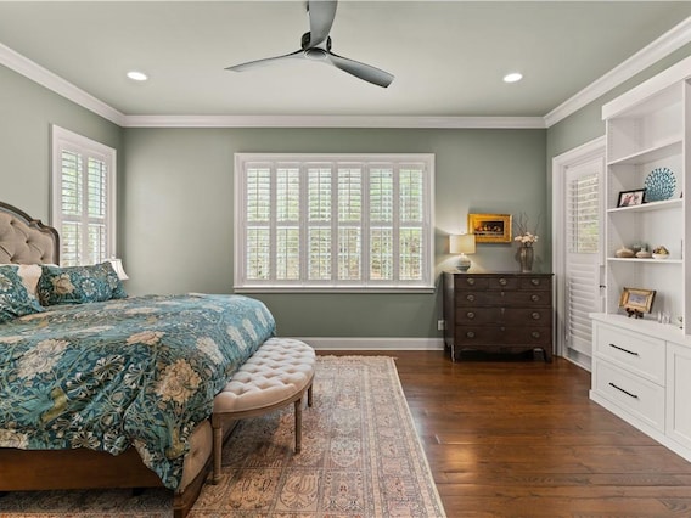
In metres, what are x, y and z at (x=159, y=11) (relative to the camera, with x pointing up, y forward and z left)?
(1.69, 2.73, 1.26)

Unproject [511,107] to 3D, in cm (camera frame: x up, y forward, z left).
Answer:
(172, 439, -189)

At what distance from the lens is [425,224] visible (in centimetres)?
486

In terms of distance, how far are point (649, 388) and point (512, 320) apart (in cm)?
175

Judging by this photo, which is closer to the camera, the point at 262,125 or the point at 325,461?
the point at 325,461

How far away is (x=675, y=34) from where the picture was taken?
2784mm

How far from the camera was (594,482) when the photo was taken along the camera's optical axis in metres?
2.05

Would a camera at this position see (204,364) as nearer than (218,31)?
Yes

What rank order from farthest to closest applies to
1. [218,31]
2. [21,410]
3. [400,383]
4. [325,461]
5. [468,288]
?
[468,288] > [400,383] > [218,31] > [325,461] > [21,410]

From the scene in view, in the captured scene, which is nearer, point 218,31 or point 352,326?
point 218,31

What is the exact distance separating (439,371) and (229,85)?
3548 millimetres

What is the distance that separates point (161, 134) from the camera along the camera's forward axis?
491 cm

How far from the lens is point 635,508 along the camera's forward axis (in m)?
1.84

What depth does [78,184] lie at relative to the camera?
423 centimetres

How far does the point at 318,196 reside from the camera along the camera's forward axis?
16.1 ft

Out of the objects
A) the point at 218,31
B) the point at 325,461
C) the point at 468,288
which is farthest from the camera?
the point at 468,288

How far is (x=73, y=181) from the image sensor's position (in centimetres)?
417

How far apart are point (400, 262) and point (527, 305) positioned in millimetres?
1530

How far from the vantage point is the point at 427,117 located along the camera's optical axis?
474 cm

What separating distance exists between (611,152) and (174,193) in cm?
462

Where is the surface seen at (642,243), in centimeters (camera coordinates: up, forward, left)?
(12, 309, -240)

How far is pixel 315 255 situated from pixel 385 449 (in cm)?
284

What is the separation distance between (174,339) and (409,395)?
2.07 meters
